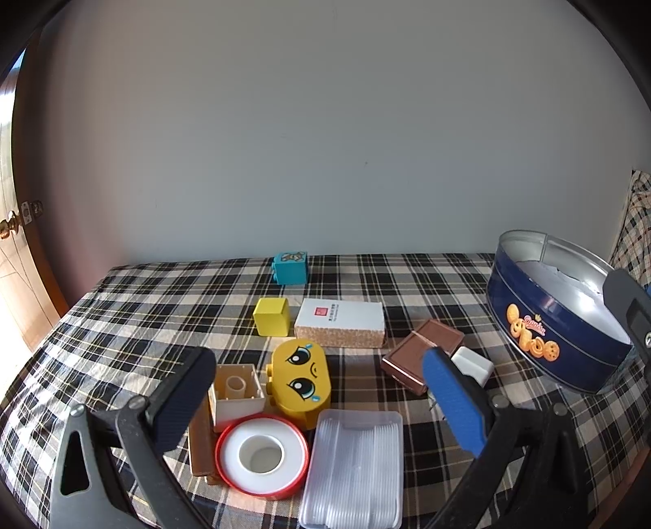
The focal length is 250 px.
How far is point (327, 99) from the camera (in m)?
0.276
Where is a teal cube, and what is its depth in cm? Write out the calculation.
Location: (290, 268)
Edge pixels: (272, 269), (308, 268)
Apparent span = sqrt((308 - 272)**2 + (269 - 268)**2) = 36 px
Actual span ~ 4.4 cm
Depth = focal length * actual span / apparent span = 250 * 4.4 / 36 = 30.6 cm
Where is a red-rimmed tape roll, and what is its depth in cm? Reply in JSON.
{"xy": [261, 454], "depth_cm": 12.9}
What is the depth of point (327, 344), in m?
0.212
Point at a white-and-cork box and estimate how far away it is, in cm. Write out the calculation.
Location: (339, 322)
Edge pixels: (295, 321), (385, 326)
Apparent span = sqrt((385 - 295)**2 + (326 - 321)**2) = 90 px
Actual span ~ 7.7 cm
Depth = focal length * actual span / apparent span = 250 * 7.7 / 90 = 21.4 cm
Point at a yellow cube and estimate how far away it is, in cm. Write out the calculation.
Location: (271, 316)
Edge pixels: (272, 297), (272, 337)
Apparent span = 337 - 297 = 40 px
Actual span ~ 3.7 cm
Depth = focal length * actual span / apparent span = 250 * 3.7 / 40 = 23.1 cm
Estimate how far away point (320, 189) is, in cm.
33.9
